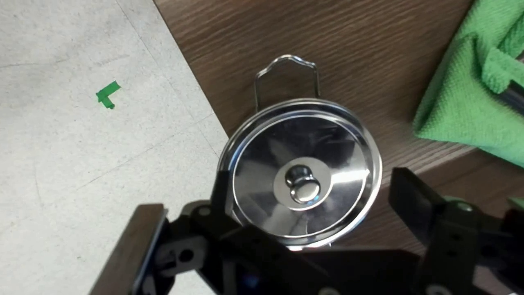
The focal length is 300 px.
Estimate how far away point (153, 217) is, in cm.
10.6
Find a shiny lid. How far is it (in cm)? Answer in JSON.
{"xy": [301, 157], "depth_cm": 17.0}
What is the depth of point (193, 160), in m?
0.91
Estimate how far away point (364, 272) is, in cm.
8.3
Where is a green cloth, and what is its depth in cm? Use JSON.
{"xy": [463, 116], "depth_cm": 18.1}
